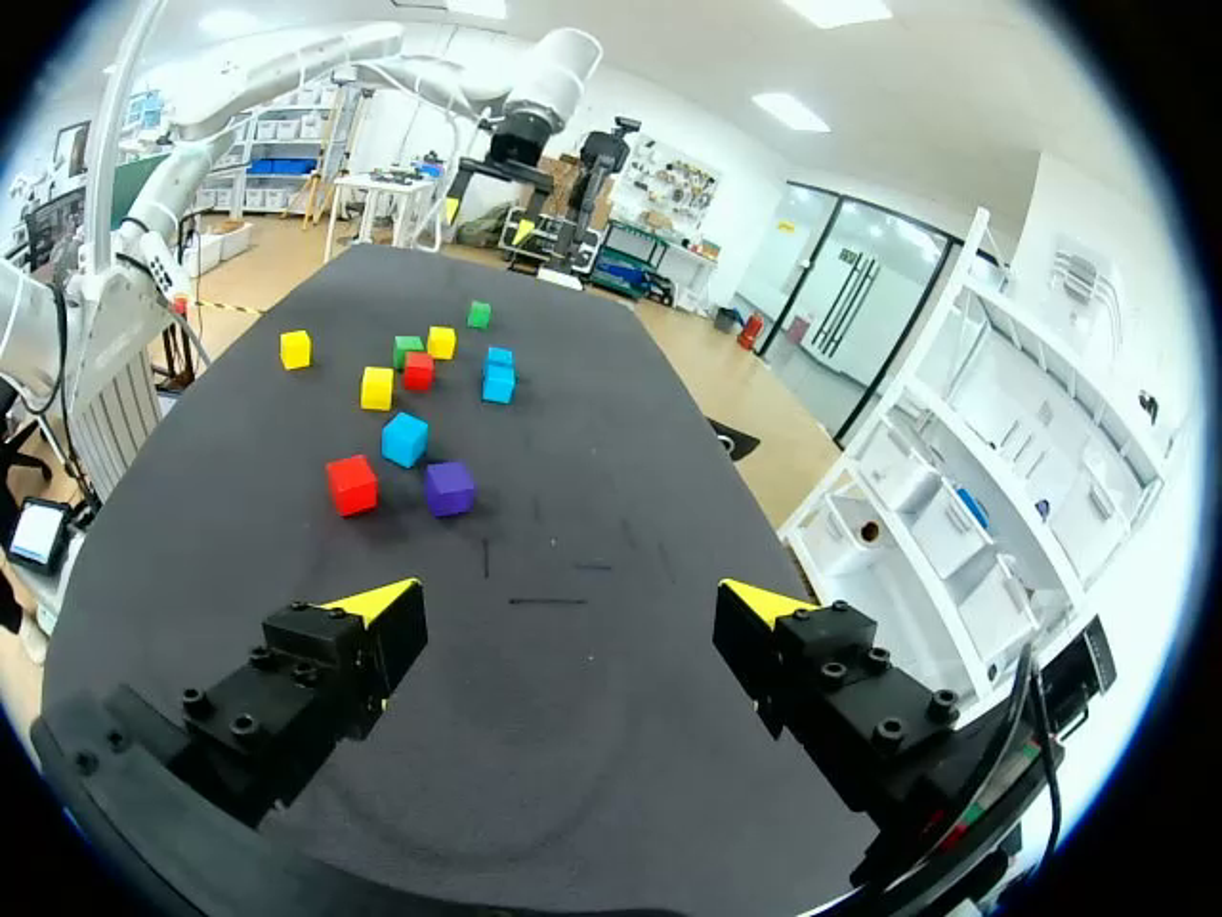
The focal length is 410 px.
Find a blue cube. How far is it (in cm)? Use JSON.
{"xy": [405, 438], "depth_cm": 30.8}
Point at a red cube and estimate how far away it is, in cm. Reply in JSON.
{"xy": [350, 476], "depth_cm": 25.2}
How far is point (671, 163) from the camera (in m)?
3.52
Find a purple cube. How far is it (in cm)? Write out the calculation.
Position in the image: (447, 482)
Opposite edges: (445, 462), (454, 515)
Size in the image = √((454 - 445)² + (515 - 462)²) = 54 px
Physical size ≈ 4.1 cm
Depth = focal length · physical size / size in the image = 410 · 4.1 / 54 = 31.1 cm
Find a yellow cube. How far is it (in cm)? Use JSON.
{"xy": [379, 381], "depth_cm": 34.7}
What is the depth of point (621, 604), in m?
0.29
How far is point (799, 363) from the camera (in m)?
3.78
